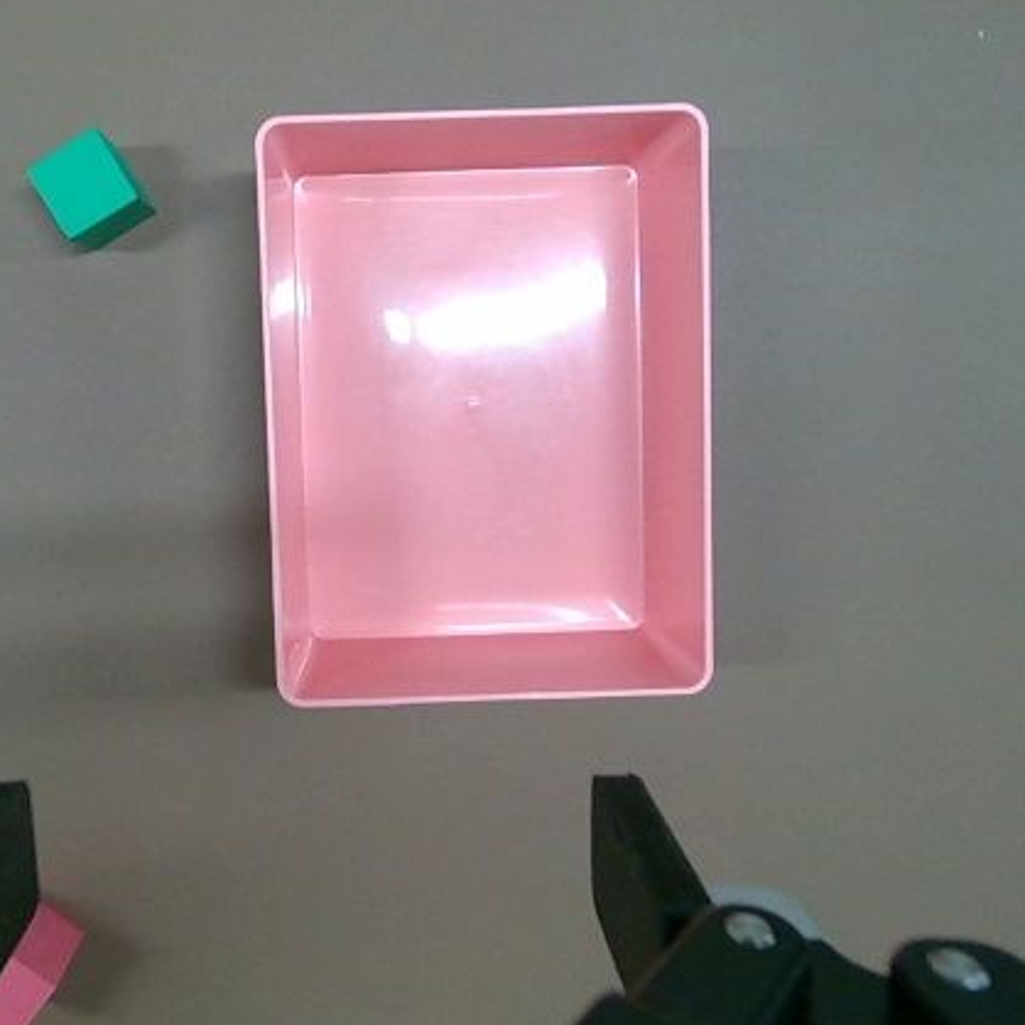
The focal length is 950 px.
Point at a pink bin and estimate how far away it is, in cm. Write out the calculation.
Location: (484, 678)
Endpoints: (480, 111), (498, 696)
Apparent size = sqrt((498 - 480)**2 + (696 - 111)**2) = 585 px
Actual size ~ 32.3 cm
Distance from the camera = focal length * actual size / apparent size = 950 * 32.3 / 585 = 52.5 cm
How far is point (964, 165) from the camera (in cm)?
59.4
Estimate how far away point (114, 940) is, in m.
0.642
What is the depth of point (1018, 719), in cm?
62.3
